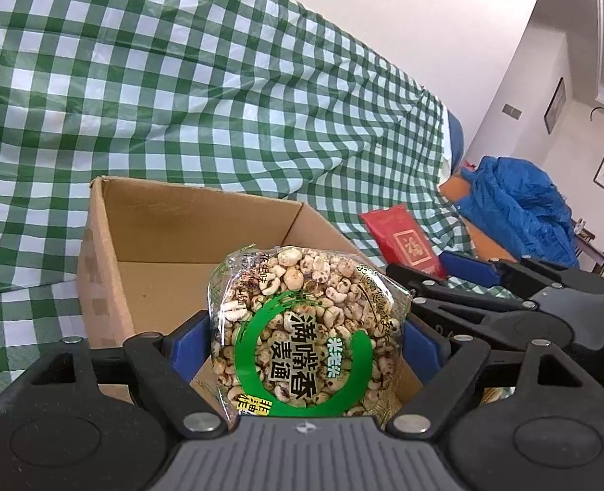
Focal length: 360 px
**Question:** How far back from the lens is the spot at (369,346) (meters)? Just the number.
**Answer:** 0.125

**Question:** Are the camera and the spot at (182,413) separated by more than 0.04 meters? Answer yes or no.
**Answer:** yes

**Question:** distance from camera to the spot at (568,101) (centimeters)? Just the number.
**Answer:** 299.3

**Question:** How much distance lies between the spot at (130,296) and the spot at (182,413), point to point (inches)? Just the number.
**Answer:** 12.3

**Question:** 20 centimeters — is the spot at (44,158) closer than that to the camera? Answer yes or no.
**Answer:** no

